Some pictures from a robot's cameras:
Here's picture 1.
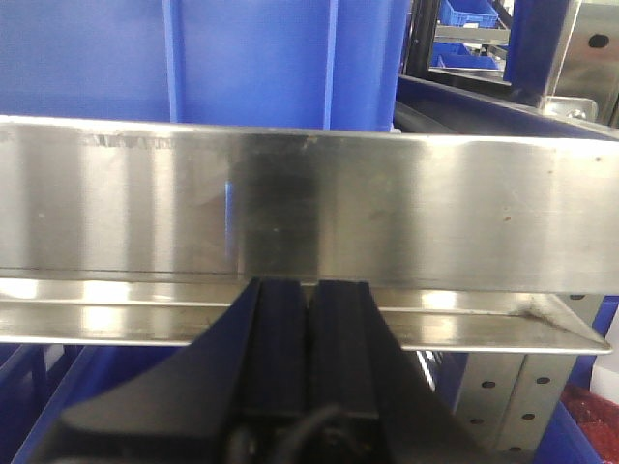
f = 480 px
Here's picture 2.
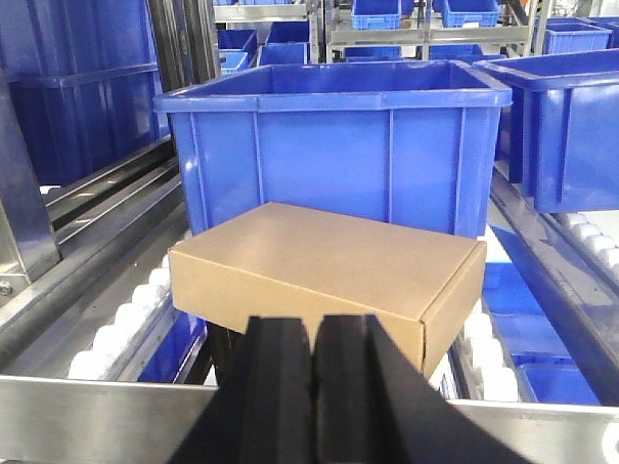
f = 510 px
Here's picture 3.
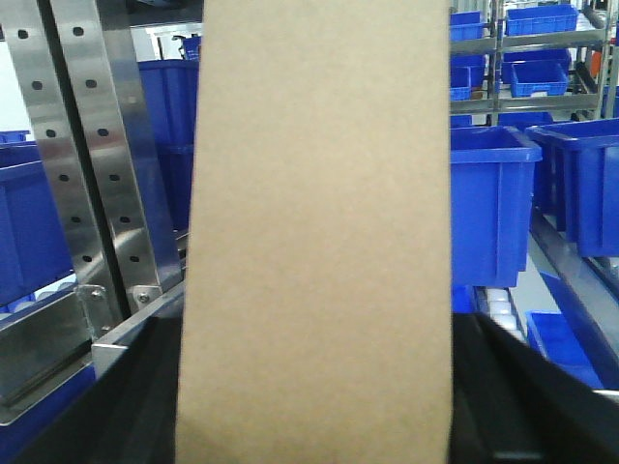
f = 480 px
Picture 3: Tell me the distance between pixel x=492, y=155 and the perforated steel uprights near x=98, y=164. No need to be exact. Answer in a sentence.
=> A string stretched from pixel x=492, y=155 to the perforated steel uprights near x=98, y=164 would measure 434mm.
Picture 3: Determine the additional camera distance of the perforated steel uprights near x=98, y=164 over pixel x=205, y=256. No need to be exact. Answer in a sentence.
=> The perforated steel uprights near x=98, y=164 are more remote from the camera than pixel x=205, y=256 by 437mm.
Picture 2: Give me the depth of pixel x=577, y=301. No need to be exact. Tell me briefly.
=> The distance from the camera to pixel x=577, y=301 is 405mm.
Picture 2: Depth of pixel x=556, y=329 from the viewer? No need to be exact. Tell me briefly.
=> The z-distance from the camera to pixel x=556, y=329 is 452mm.
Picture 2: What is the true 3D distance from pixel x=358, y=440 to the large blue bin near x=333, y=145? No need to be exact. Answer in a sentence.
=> A string stretched from pixel x=358, y=440 to the large blue bin near x=333, y=145 would measure 431mm.
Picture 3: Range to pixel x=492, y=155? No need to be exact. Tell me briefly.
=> Looking through the camera, pixel x=492, y=155 is about 539mm away.
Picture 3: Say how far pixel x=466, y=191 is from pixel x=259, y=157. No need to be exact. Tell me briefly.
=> Going straight from pixel x=466, y=191 to pixel x=259, y=157 covers 512mm.
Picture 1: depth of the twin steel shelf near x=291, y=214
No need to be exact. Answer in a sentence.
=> The z-distance from the camera to the twin steel shelf near x=291, y=214 is 189mm.
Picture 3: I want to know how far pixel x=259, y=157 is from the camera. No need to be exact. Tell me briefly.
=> The range from the camera to pixel x=259, y=157 is 88mm.
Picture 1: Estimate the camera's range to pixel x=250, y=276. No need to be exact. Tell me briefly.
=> Pixel x=250, y=276 appears at a camera distance of 198mm.
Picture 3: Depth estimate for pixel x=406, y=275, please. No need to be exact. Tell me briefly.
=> Pixel x=406, y=275 has a depth from the camera of 85mm.
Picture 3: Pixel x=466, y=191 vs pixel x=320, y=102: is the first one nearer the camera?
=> No.
